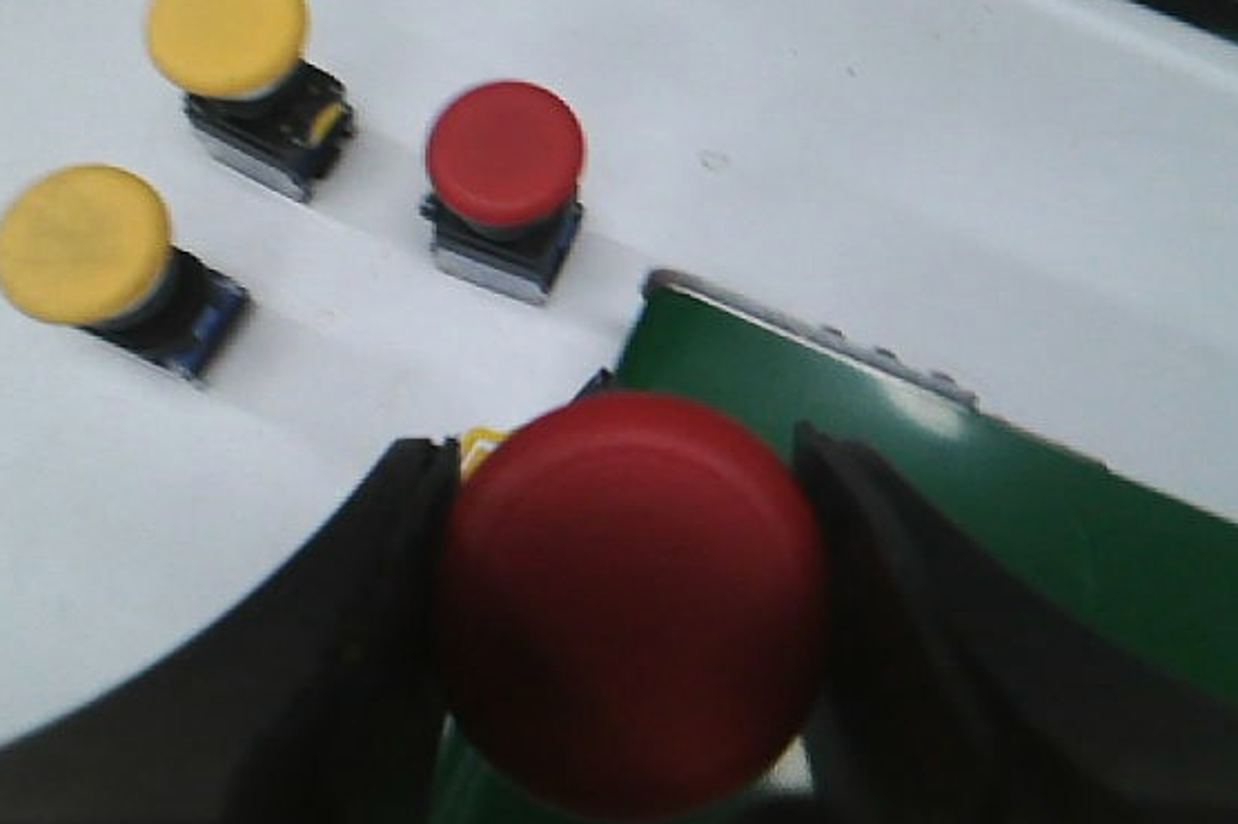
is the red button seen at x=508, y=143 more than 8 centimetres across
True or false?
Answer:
False.
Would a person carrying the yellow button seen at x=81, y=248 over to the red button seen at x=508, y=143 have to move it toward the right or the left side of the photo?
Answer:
Right.
